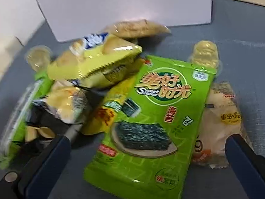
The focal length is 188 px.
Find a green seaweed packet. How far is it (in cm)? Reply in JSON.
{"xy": [152, 131], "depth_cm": 14.8}
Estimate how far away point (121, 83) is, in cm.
20.9
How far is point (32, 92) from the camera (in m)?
0.20
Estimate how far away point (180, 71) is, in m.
0.18
